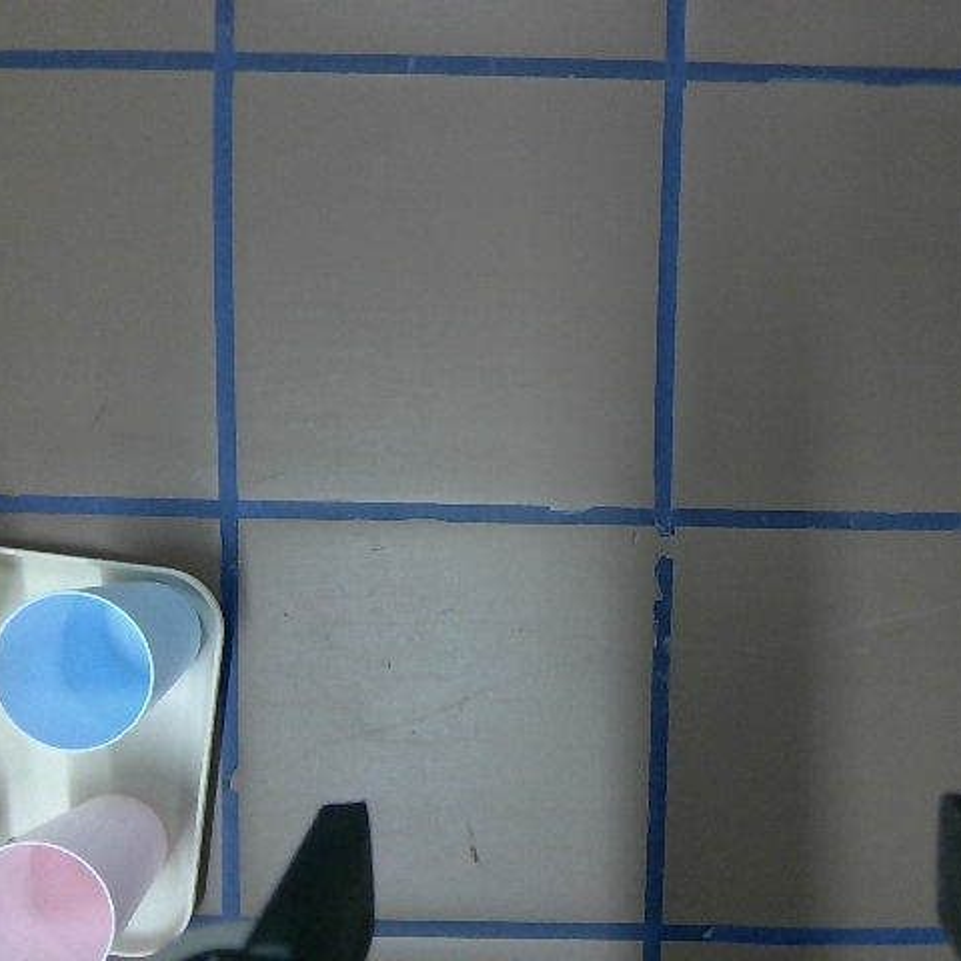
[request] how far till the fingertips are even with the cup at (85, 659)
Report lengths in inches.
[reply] Around 12.4 inches.
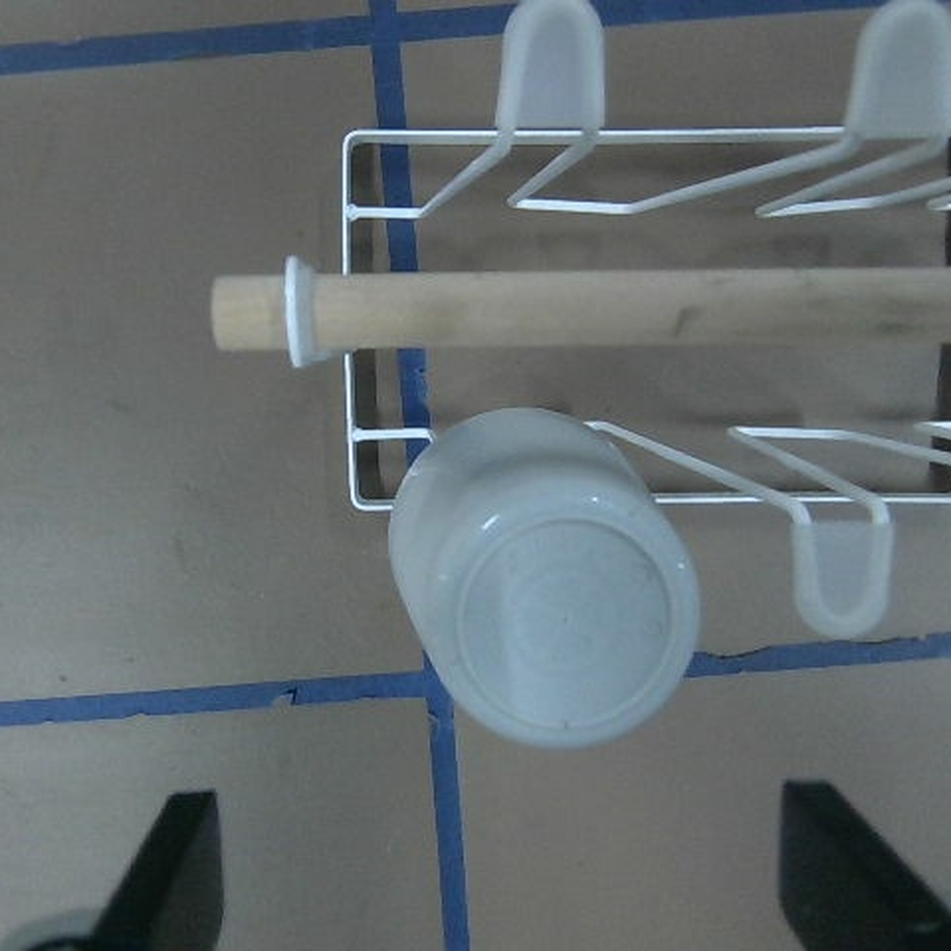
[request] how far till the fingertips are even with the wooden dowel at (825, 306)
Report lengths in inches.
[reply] Around 0.5 inches.
